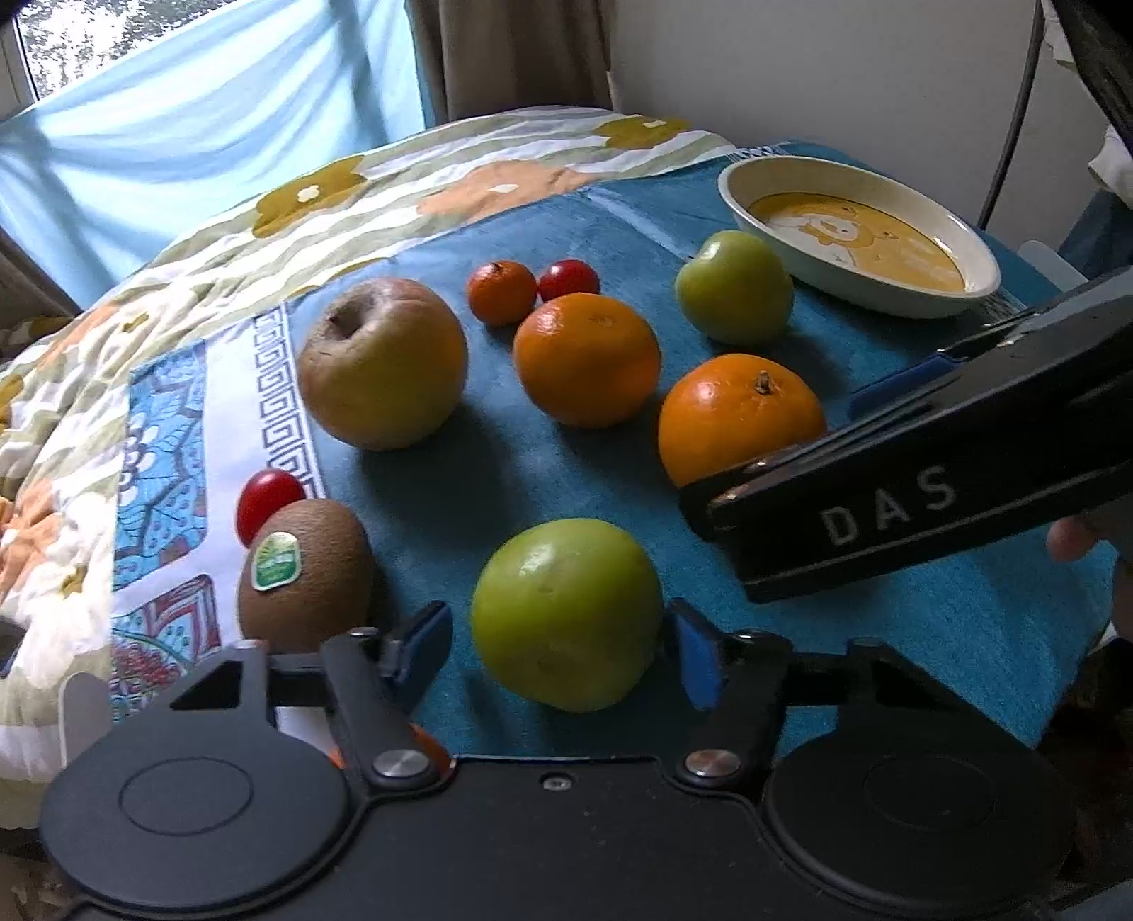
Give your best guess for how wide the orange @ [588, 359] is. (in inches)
2.2 in.

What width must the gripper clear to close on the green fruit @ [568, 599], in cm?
4.7 cm.

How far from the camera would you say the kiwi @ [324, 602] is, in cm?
14.7 cm.

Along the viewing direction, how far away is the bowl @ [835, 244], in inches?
11.3 in.

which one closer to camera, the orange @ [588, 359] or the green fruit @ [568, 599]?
The green fruit.

